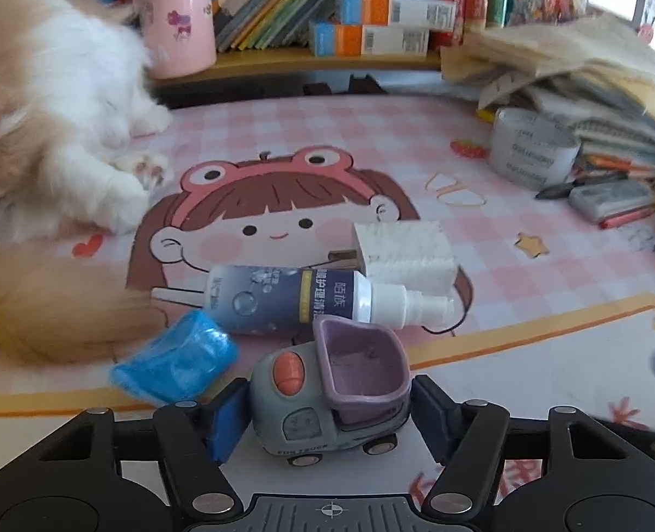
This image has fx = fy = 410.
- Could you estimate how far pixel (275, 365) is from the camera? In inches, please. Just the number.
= 5.0
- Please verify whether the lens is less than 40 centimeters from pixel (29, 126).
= Yes
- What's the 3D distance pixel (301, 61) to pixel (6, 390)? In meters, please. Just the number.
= 0.437
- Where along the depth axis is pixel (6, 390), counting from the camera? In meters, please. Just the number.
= 0.165
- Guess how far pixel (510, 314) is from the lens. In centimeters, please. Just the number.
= 21.2
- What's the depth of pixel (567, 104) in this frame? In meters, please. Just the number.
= 0.319
